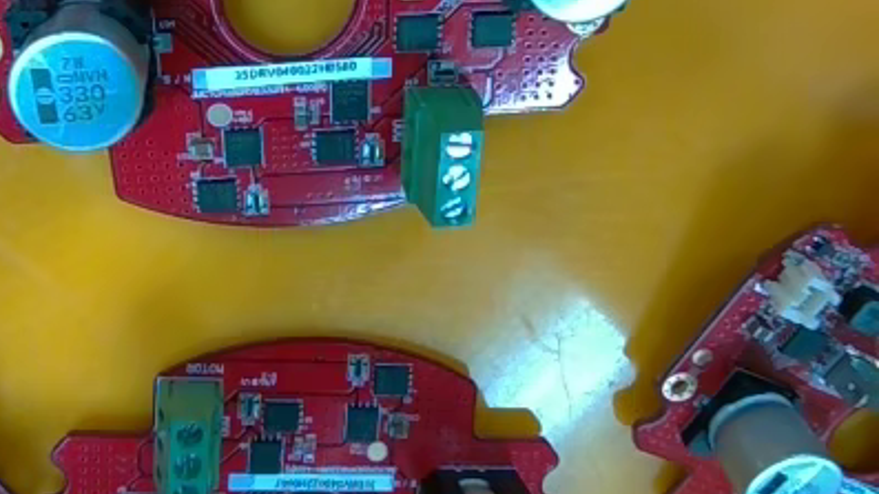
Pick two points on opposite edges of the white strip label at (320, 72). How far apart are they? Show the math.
Actual size ≈ 2.8 cm
Opposite edges: (193, 84), (391, 66)
Size in pixels = sqrt((391 - 193)^2 + (84 - 66)^2) = 199 px
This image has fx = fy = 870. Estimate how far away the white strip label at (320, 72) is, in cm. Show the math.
Depth = focal length * actual size / size in pixels = 870 * 2.8 / 199 = 12.2 cm
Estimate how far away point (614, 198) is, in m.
0.140
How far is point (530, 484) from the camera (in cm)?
15.2
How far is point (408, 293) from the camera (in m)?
0.142
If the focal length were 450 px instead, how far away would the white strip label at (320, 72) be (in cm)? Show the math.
Depth = focal length * actual size / size in pixels = 450 * 2.8 / 199 = 6.3 cm
